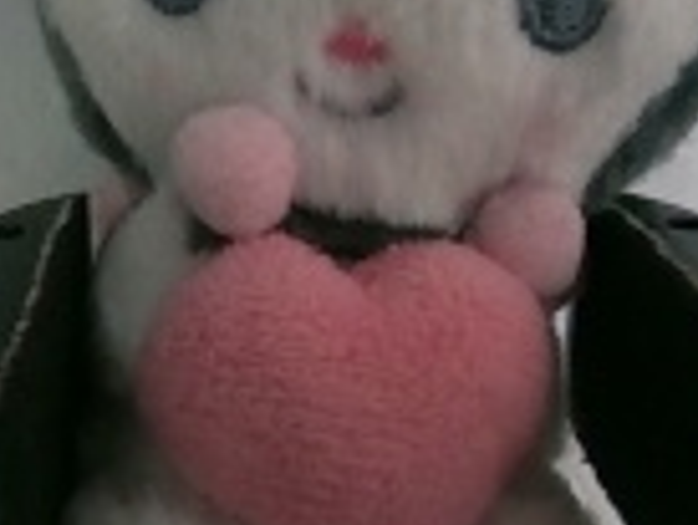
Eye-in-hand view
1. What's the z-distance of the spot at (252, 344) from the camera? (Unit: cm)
approx. 6.6 cm
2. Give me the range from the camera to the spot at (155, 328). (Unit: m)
approx. 0.070 m
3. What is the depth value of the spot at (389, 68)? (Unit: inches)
approx. 2.7 in
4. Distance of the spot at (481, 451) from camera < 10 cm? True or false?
true
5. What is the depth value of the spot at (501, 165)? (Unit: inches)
approx. 2.9 in
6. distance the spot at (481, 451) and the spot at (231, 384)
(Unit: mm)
approx. 17 mm
